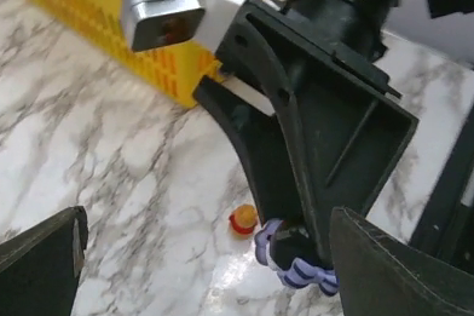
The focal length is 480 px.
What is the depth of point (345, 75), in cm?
23.2
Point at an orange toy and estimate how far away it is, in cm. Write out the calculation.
Location: (243, 219)
Edges: (244, 205), (244, 235)
Size in pixels = 235 - 205 = 30 px
True size ≈ 3.4 cm
Distance = focal length * true size / size in pixels = 480 * 3.4 / 30 = 54.4 cm
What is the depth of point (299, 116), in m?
0.234
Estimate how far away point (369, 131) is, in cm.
23.8
